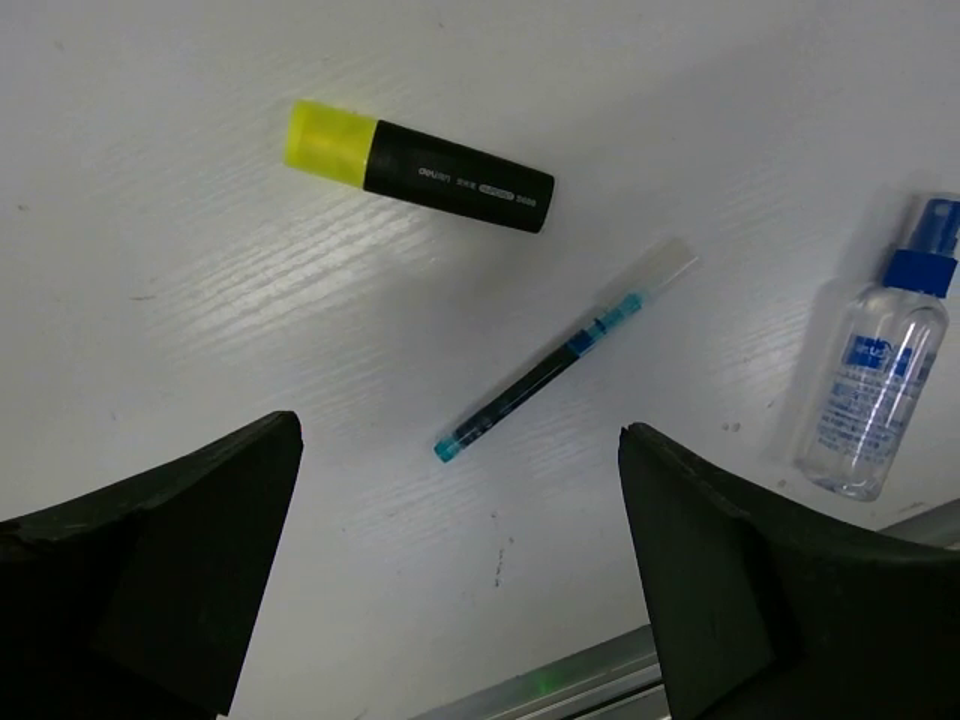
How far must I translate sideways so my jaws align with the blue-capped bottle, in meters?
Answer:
0.180 to the right
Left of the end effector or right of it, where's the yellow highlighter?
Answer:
left
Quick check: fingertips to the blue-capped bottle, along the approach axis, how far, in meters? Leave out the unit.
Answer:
0.088
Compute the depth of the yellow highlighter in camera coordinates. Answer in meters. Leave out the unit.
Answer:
0.223
